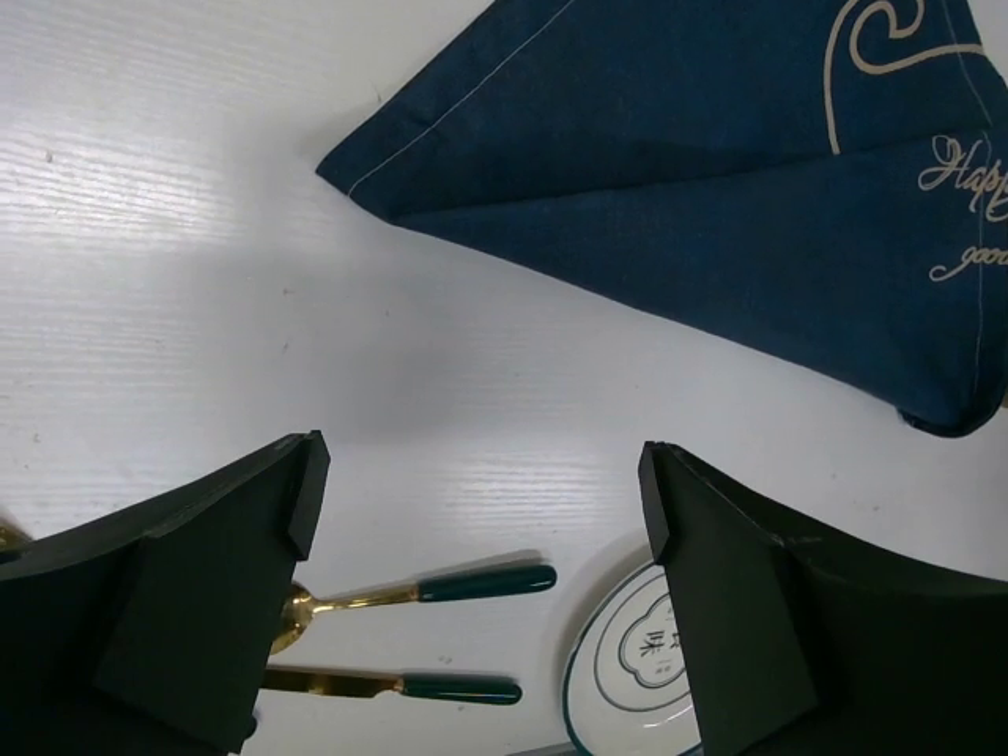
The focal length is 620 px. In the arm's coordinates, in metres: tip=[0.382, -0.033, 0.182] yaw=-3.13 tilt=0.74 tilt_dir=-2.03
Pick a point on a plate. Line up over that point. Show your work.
Plate: pixel (627, 704)
Spot straight below the gripper: (362, 342)
Error right in the picture ≈ 0.169 m
Error up in the picture ≈ -0.267 m
Picture right, in the arm's axes = (cos(yaw), sin(yaw)) = (cos(-3.13), sin(-3.13)) = (-1.000, -0.012)
Picture up, in the arm's axes = (-sin(yaw), cos(yaw)) = (0.012, -1.000)
Move = error right × picture right + error up × picture up = 0.169 × (-1.000, -0.012) + (-0.267) × (0.012, -1.000) = (-0.172, 0.265) m
Goal = tip + move = (0.382, -0.033) + (-0.172, 0.265) = (0.210, 0.232) m
Length of the move = √((-0.172)² + 0.265²) = 0.316 m
Lined up before the move (within 0.02 m)? 0.316 ≥ 0.02, so no
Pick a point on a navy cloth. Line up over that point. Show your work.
Navy cloth: pixel (772, 174)
Spot straight below the gripper: (362, 342)
Error right in the picture ≈ 0.237 m
Error up in the picture ≈ 0.086 m
Picture right, in the arm's axes = (cos(yaw), sin(yaw)) = (cos(-3.13), sin(-3.13)) = (-1.000, -0.012)
Picture up, in the arm's axes = (-sin(yaw), cos(yaw)) = (0.012, -1.000)
Move = error right × picture right + error up × picture up = 0.237 × (-1.000, -0.012) + 0.086 × (0.012, -1.000) = (-0.236, -0.089) m
Goal = tip + move = (0.382, -0.033) + (-0.236, -0.089) = (0.146, -0.122) m
Length of the move = √((-0.236)² + (-0.089)²) = 0.252 m
Lined up before the move (within 0.02 m)? 0.252 ≥ 0.02, so no
